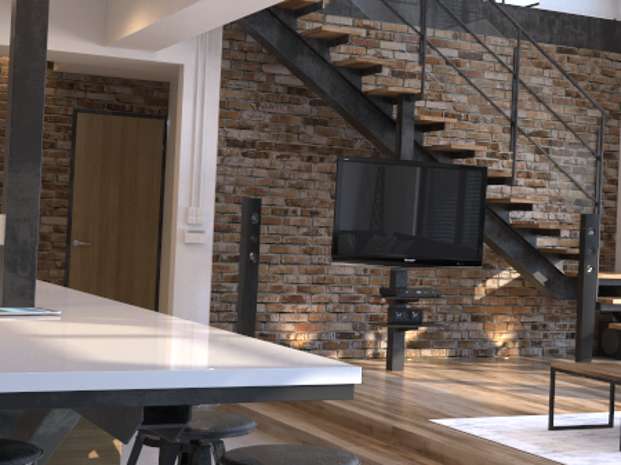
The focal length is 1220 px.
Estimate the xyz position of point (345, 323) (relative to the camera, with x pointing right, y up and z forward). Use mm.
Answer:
(278, -708, 9564)

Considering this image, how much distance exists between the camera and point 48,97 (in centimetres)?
1042

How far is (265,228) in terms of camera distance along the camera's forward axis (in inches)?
366

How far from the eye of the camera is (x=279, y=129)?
30.6 ft

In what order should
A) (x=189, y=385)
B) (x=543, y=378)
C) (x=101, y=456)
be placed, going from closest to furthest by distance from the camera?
(x=189, y=385)
(x=101, y=456)
(x=543, y=378)

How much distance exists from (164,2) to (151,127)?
3.38m

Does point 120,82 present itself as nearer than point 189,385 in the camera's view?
No

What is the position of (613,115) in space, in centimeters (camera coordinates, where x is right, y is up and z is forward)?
(265, 103, 1052)

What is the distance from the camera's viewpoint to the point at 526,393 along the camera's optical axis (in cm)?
776

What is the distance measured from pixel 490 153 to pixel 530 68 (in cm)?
116

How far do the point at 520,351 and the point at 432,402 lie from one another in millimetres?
3117

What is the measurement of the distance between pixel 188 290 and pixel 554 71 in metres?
3.66

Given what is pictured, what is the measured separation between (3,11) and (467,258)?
3644 millimetres

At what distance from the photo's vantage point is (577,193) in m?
9.23

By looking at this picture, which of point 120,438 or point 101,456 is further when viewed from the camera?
point 101,456

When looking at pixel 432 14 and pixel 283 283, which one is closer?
pixel 432 14

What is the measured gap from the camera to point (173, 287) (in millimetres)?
9055

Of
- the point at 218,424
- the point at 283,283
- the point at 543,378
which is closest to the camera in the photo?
the point at 218,424

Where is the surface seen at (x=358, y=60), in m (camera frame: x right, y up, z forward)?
(0.33, 1.21, 8.57)

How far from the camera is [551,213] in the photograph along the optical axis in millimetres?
10289

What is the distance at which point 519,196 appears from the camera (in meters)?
10.2

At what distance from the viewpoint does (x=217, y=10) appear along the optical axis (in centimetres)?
705

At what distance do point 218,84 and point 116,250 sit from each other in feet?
7.15
